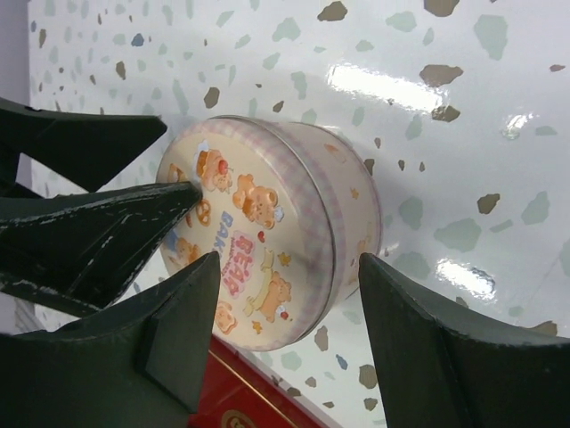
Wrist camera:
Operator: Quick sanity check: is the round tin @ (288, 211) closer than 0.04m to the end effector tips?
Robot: yes
